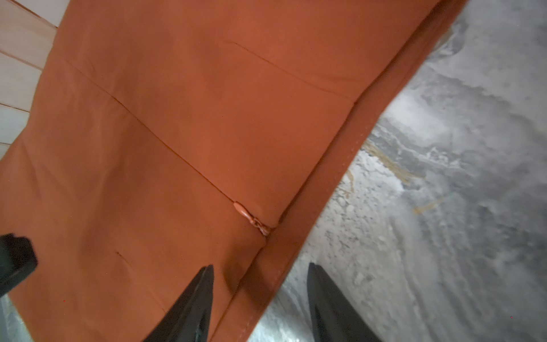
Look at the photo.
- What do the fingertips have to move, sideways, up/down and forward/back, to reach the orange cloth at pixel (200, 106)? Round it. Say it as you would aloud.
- Five centimetres to the left; seven centimetres up; seven centimetres forward.
